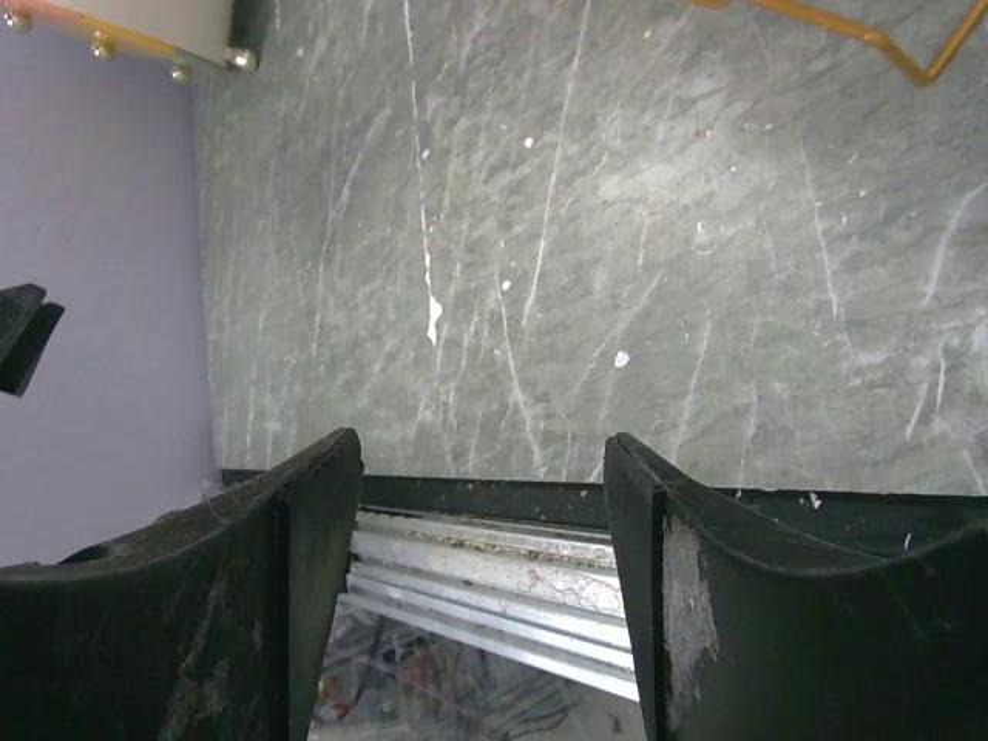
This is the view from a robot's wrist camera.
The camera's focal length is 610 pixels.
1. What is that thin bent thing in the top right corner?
An orange-brown bent rod or wire
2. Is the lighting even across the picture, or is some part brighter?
Uneven, brighter toward the upper right
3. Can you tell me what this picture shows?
Two dark gripper fingers reach over the edge of a scratched grey surface, with silvery metal rails below it and a purplish-grey area to the left.
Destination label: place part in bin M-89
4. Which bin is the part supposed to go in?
Bin M-89
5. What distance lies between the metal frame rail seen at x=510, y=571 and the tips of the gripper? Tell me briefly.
Estimated at 11.8 inches.
